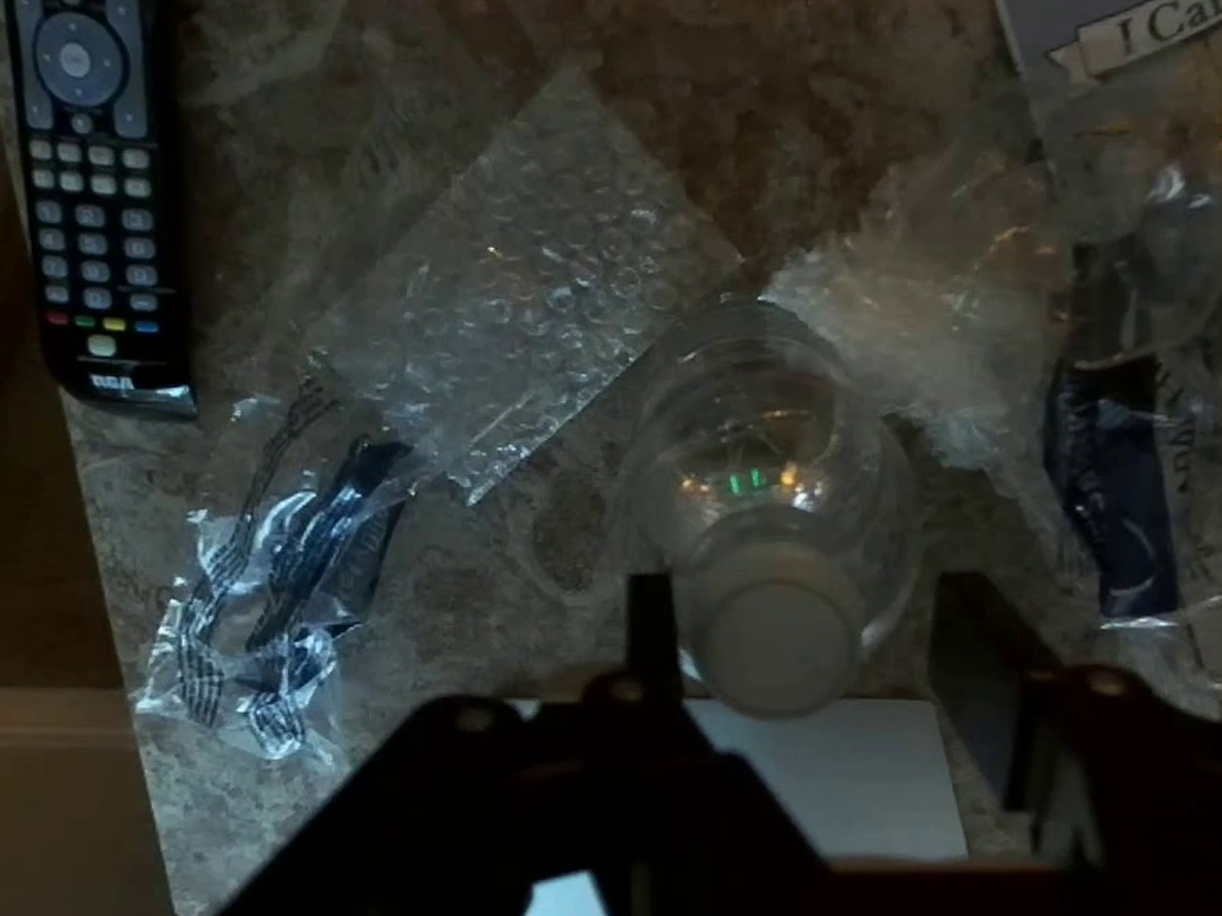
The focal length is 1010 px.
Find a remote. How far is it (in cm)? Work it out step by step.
Location: (98, 209)
Opposite edges: (23, 214), (179, 203)
Apparent size = sqrt((179 - 23)^2 + (214 - 203)^2) = 156 px
Physical size: about 5.2 cm
Distance from the camera = focal length * physical size / apparent size = 1010 * 5.2 / 156 = 33.7 cm
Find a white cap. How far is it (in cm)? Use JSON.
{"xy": [779, 646], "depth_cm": 16.4}
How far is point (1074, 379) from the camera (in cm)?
27.1
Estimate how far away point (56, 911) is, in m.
0.821
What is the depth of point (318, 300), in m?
0.349
